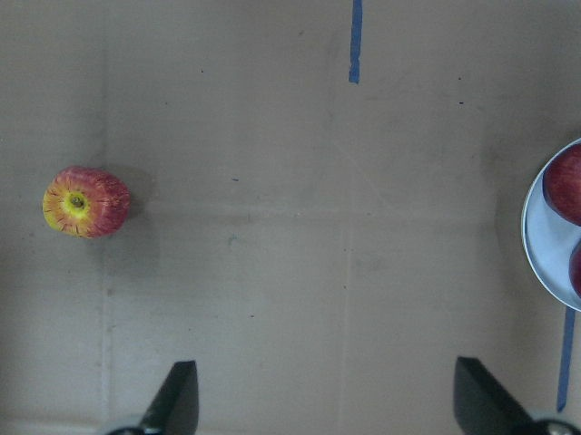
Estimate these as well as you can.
The gap between the jaw tips and the apple located at (85, 201) is about 297 mm.
